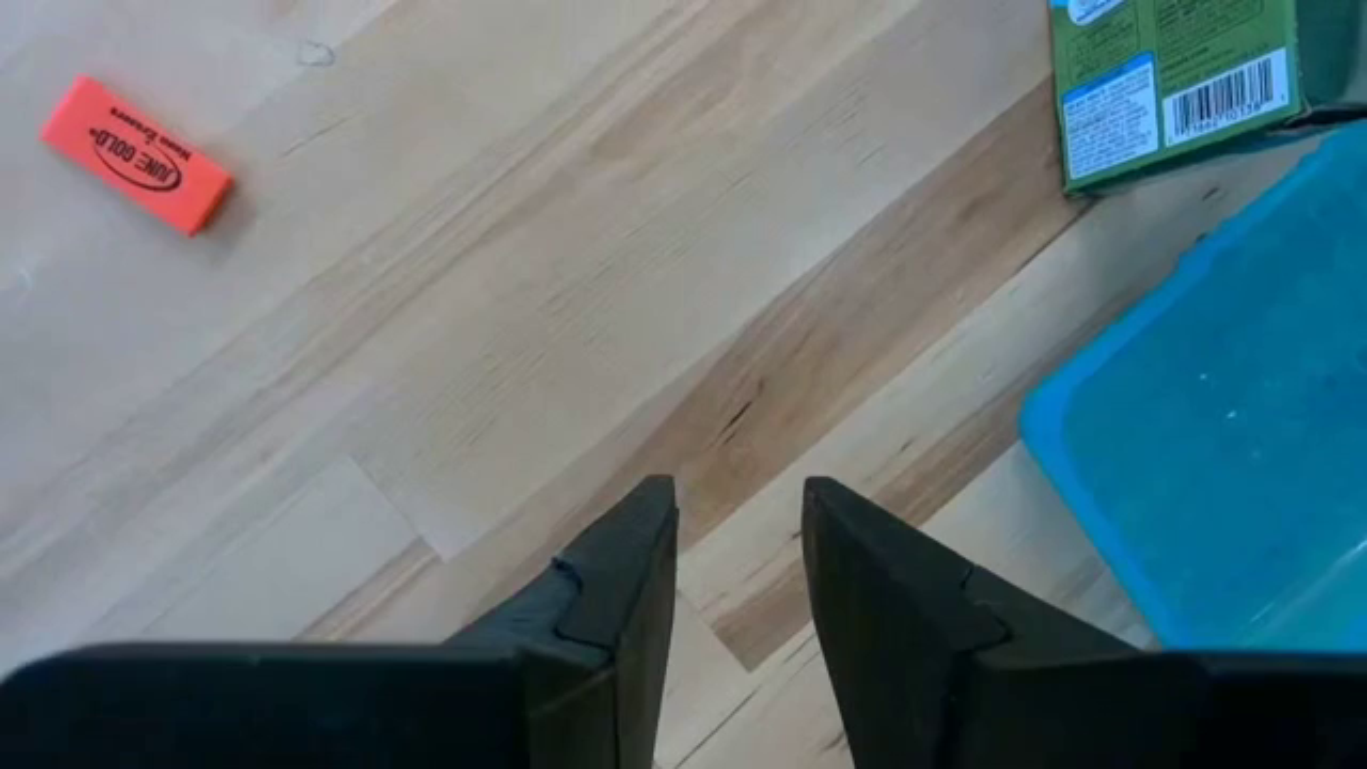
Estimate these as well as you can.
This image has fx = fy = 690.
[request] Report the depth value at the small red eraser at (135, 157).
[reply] 7.4 in.
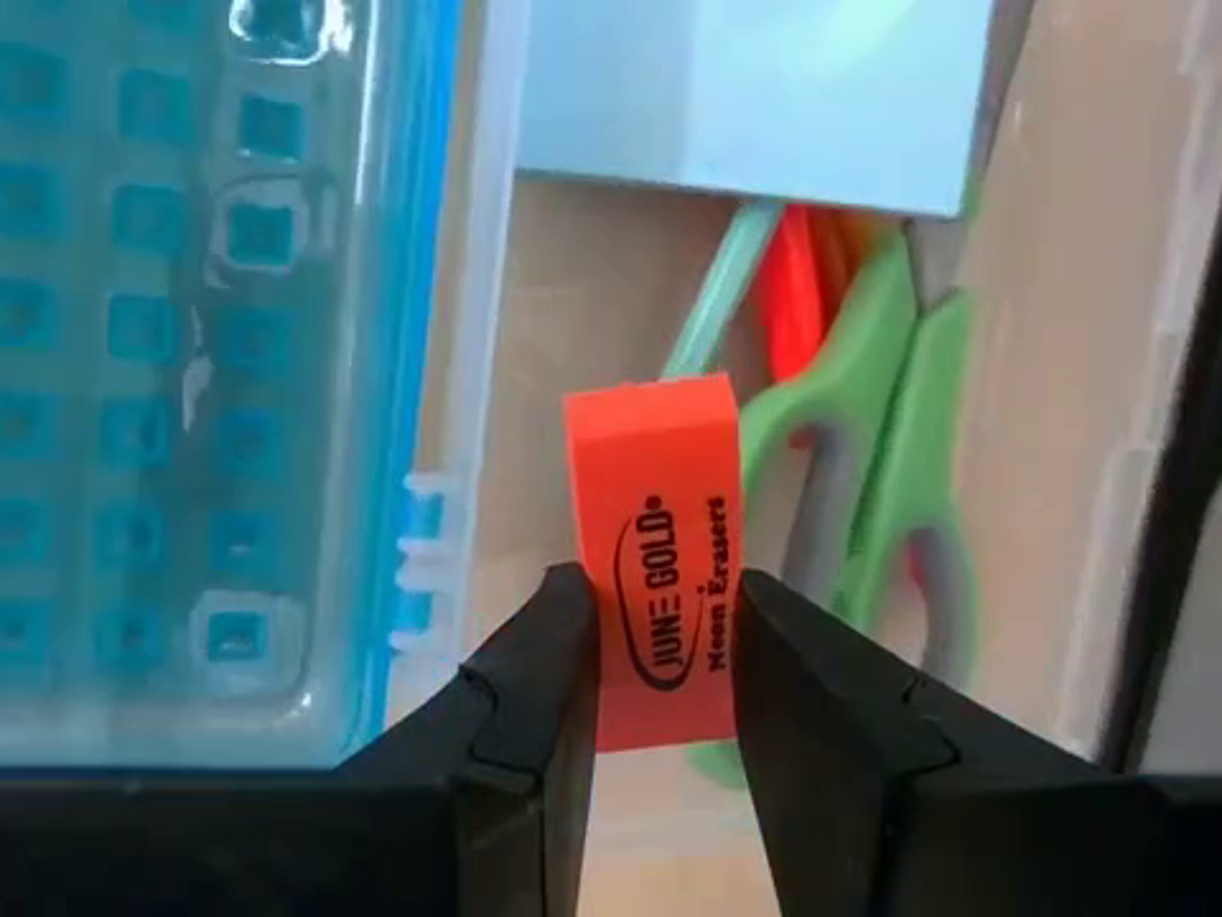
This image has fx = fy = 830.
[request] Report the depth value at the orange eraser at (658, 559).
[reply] 3.6 in.
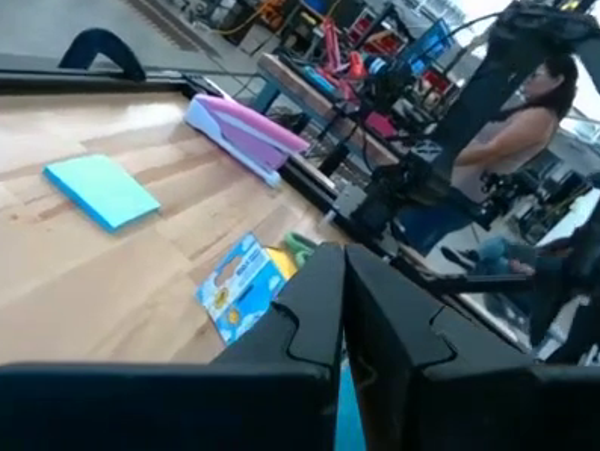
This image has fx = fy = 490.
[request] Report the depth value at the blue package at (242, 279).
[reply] 15.2 in.
